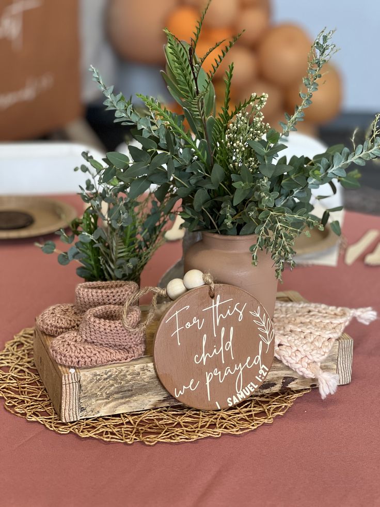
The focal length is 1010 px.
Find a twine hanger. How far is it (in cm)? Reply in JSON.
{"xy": [154, 300], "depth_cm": 112.4}
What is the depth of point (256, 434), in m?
1.097
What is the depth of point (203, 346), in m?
1.112
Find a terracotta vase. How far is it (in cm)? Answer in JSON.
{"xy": [235, 264], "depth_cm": 112.5}
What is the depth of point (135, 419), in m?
1.112
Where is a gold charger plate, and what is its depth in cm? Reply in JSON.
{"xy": [316, 241], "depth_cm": 163.7}
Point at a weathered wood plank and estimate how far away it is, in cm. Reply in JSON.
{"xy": [145, 379], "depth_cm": 111.2}
